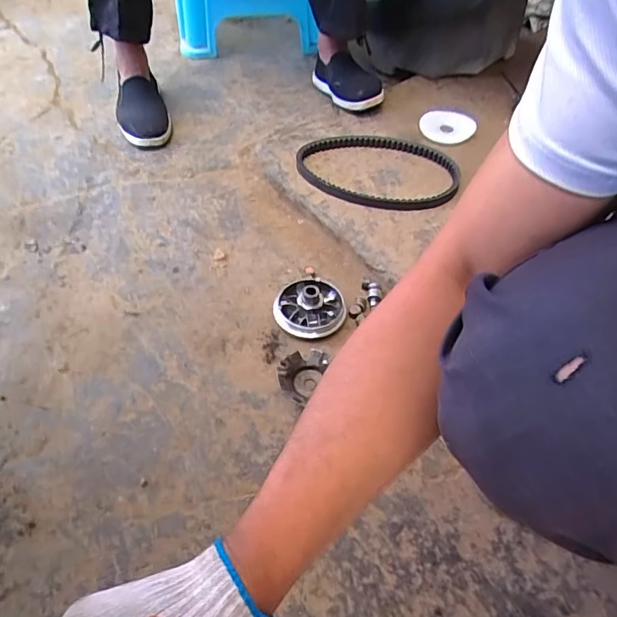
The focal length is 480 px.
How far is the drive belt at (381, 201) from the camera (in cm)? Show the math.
Opposite edges: (295, 159), (460, 184)
True span ≈ 30.2 cm
Apparent span = √((460 − 295)² + (184 − 159)²) = 167 px
Depth = focal length × true span / apparent span = 480 × 30.2 / 167 = 86.8 cm
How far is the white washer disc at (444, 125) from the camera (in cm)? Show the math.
Opposite edges: (418, 127), (477, 127)
True span ≈ 11.5 cm
Apparent span = 477 − 418 = 59 px
Depth = focal length × true span / apparent span = 480 × 11.5 / 59 = 93.6 cm
